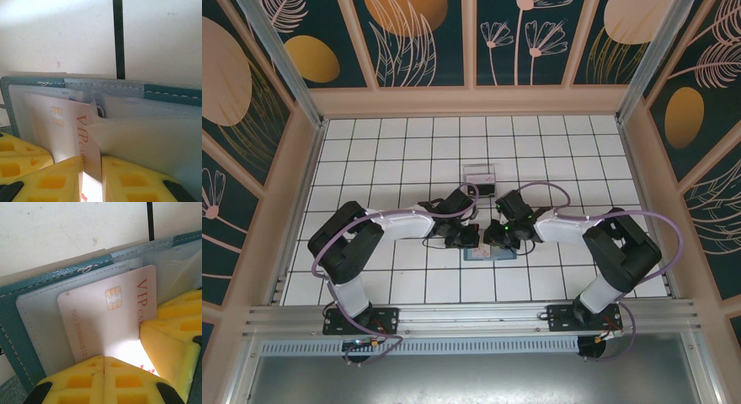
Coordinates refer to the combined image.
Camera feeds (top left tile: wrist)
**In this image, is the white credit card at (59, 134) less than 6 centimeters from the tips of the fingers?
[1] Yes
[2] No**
[1] Yes

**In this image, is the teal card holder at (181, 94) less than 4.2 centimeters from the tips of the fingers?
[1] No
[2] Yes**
[1] No

